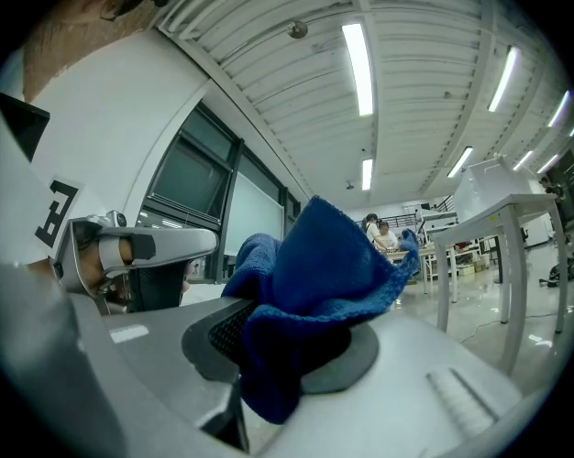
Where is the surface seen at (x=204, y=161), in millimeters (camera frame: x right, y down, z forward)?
(-1034, -837, 1462)

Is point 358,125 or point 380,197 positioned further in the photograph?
point 380,197

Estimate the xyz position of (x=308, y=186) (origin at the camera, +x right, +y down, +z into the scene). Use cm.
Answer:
(59.6, -117.4, 369.4)

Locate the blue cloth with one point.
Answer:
(313,282)

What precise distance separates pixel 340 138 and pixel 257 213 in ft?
6.684

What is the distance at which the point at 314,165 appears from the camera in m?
2.888

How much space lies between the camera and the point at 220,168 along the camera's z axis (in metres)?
1.657

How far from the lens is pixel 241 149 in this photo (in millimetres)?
1908

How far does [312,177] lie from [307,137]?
1.193 meters

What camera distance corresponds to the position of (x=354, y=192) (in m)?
3.852

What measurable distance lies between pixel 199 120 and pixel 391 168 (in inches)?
153.54

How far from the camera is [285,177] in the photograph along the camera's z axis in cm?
301.7

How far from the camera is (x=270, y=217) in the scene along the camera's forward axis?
2.710 m

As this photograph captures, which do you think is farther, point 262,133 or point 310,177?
point 310,177

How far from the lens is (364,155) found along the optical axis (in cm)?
245.7

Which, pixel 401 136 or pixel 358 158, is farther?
pixel 358 158

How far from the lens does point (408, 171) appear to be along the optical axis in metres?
2.656

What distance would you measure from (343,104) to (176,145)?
2278mm
